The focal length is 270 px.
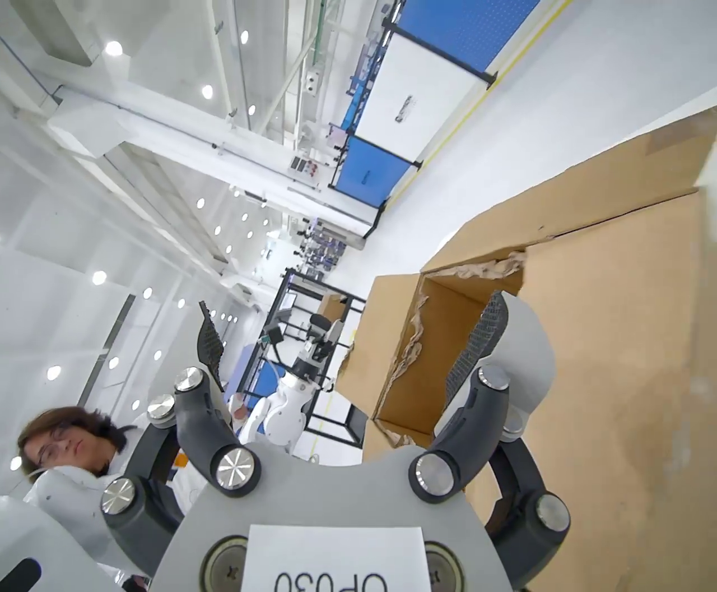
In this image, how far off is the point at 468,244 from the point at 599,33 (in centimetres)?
191.9

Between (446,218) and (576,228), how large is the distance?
2332mm

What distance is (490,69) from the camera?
2.46 metres

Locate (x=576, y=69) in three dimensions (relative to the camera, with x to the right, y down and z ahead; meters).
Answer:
(1.273, -1.180, 1.294)

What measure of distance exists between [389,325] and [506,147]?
2011 millimetres

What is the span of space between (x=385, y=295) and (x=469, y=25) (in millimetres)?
2918

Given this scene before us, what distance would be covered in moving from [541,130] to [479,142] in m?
0.82

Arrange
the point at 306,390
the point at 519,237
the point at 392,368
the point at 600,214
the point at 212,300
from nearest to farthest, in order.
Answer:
the point at 600,214 → the point at 519,237 → the point at 392,368 → the point at 306,390 → the point at 212,300

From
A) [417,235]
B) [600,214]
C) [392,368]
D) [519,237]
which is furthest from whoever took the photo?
[417,235]

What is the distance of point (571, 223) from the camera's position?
0.20m

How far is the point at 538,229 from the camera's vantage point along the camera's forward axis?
0.761ft

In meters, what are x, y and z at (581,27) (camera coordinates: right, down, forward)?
(1.379, -1.491, 1.313)

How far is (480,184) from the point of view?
1980 mm

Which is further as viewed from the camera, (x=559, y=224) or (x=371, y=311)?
(x=371, y=311)

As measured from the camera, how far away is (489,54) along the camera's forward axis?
2225mm

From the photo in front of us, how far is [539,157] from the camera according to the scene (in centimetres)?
142.8

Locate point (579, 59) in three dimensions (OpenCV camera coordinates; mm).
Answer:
(1293, -1236, 1285)

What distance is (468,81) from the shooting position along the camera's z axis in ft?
8.29

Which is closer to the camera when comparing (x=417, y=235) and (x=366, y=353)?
(x=366, y=353)

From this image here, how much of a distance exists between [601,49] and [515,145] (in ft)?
2.07

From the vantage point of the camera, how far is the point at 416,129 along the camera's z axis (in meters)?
3.30

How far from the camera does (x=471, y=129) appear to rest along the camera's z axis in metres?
2.45

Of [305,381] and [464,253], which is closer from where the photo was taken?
[464,253]
